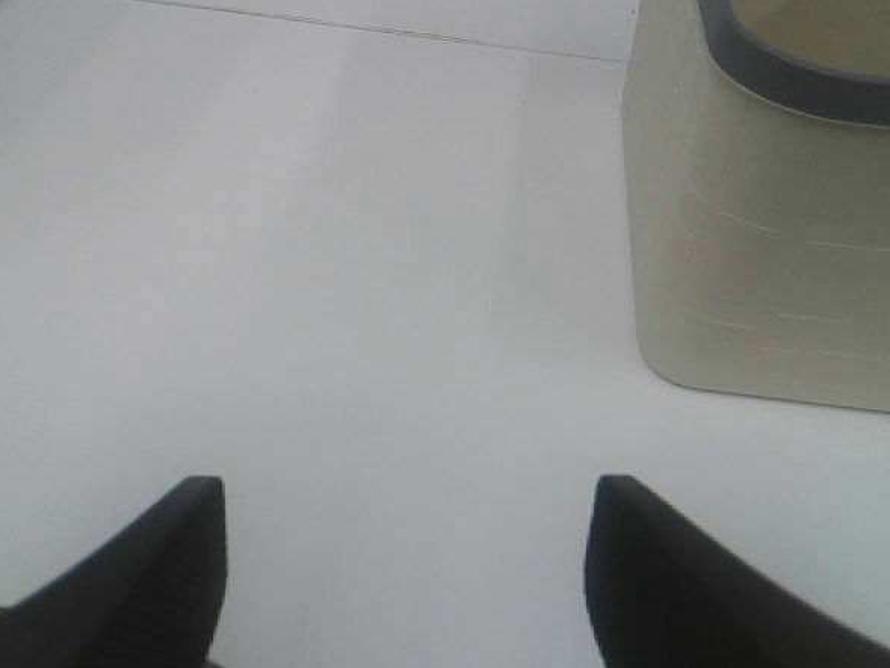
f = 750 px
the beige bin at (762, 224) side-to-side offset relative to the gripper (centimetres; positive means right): 16.0
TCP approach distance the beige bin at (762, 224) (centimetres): 22.3
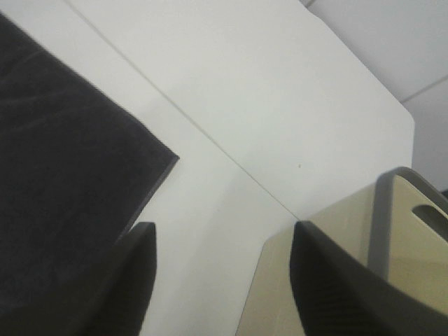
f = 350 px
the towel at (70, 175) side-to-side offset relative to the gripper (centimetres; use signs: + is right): -15.6
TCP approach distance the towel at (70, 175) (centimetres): 23.8
